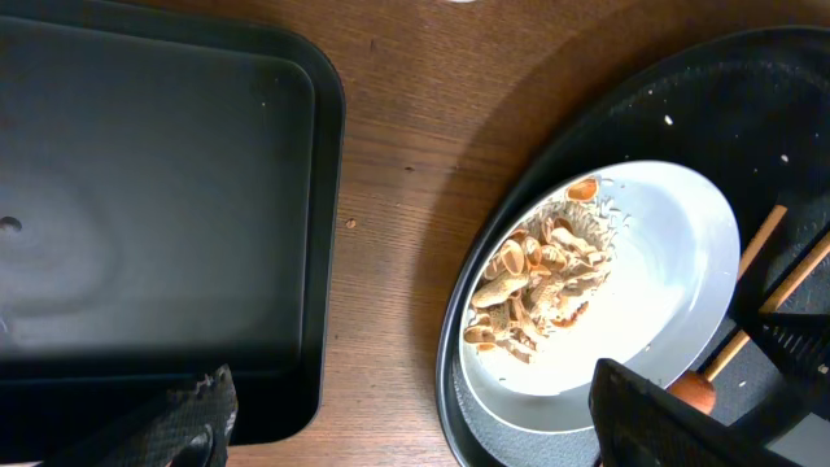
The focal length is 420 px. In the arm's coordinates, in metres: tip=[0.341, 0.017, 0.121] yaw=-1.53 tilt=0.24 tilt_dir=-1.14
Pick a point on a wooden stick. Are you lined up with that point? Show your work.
Wooden stick: at (808, 261)
Where the gripper would land: (359, 210)
Offset right in the picture ≈ 0.319 m
Offset up in the picture ≈ -0.058 m
Picture right, in the arm's axes = (cos(yaw), sin(yaw)) = (cos(-1.53), sin(-1.53)) = (0.041, -0.999)
Picture up, in the arm's axes = (-sin(yaw), cos(yaw)) = (0.999, 0.041)
Move = offset right * picture right + offset up * picture up = 0.319 * (0.041, -0.999) + (-0.058) * (0.999, 0.041) = (-0.045, -0.321) m
Target = tip + move = (0.341, 0.017) + (-0.045, -0.321) = (0.296, -0.304) m
Length of the move = sqrt((-0.045)^2 + (-0.321)^2) = 0.324 m
Lined up (within 0.02 m)? 0.324 >= 0.02, so no
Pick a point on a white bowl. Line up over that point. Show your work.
White bowl: at (650, 322)
Where the gripper would land: (359, 210)
Offset right in the picture ≈ 0.196 m
Offset up in the picture ≈ -0.093 m
Picture right, in the arm's axes = (cos(yaw), sin(yaw)) = (cos(-1.53), sin(-1.53)) = (0.041, -0.999)
Picture up, in the arm's axes = (-sin(yaw), cos(yaw)) = (0.999, 0.041)
Move = offset right * picture right + offset up * picture up = 0.196 * (0.041, -0.999) + (-0.093) * (0.999, 0.041) = (-0.085, -0.200) m
Target = tip + move = (0.341, 0.017) + (-0.085, -0.200) = (0.256, -0.183) m
Length of the move = sqrt((-0.085)^2 + (-0.200)^2) = 0.217 m
Lined up to begin with (within 0.02 m)? 0.217 >= 0.02, so no
